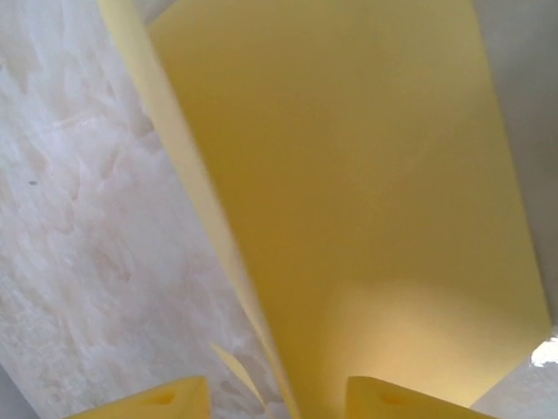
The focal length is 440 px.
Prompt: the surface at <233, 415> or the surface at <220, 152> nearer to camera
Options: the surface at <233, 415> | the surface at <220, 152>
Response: the surface at <220, 152>

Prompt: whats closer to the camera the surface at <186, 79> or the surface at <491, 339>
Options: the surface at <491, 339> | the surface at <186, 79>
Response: the surface at <491, 339>

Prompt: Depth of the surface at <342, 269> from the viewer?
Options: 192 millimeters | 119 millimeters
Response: 119 millimeters

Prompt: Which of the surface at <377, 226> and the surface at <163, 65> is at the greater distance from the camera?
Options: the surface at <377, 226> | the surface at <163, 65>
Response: the surface at <163, 65>

